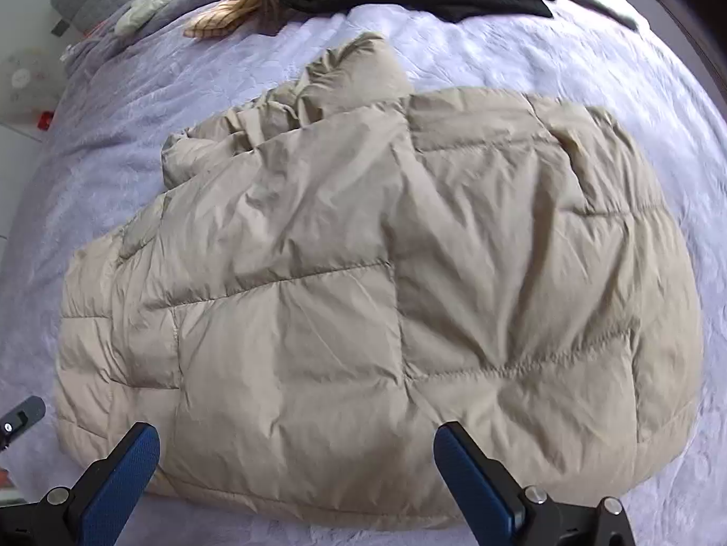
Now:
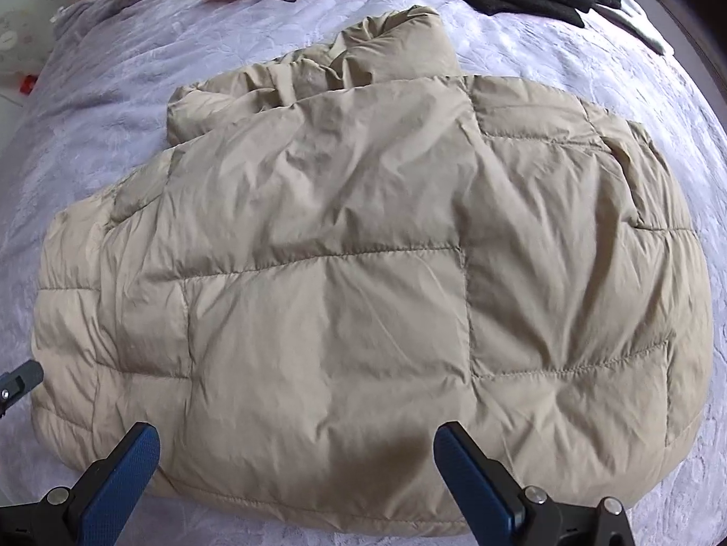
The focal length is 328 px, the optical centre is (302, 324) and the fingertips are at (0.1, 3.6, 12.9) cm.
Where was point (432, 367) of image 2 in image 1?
[365, 371]
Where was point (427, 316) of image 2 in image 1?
[358, 327]
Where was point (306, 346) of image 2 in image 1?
[262, 358]
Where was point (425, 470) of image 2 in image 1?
[361, 464]
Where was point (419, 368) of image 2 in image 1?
[354, 373]
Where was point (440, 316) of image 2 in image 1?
[370, 326]
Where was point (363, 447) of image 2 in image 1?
[308, 442]
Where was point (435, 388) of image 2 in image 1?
[368, 390]
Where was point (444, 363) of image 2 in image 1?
[376, 367]
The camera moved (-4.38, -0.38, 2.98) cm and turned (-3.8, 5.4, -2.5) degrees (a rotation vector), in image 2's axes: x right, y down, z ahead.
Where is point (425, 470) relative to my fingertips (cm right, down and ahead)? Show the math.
Same point in image 1: (361, 464)
Lens distortion: too large to triangulate
Estimated depth: about 12.0 cm
Right of the camera: about 5.1 cm
Down from the camera: about 6.1 cm
Offset = (right, down, depth) - fingertips = (5.1, 6.1, 12.0) - (0.1, 3.6, 12.9) = (5.0, 2.5, -0.9) cm
Between the fingers? no
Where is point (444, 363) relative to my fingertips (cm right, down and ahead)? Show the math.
Same point in image 1: (376, 367)
Lens distortion: too large to triangulate
Estimated depth: about 12.1 cm
Right of the camera: about 5.6 cm
Down from the camera: about 1.5 cm
Offset = (right, down, depth) - fingertips = (5.6, 1.5, 12.1) - (0.1, 3.6, 12.9) = (5.5, -2.1, -0.8) cm
Between the fingers? no
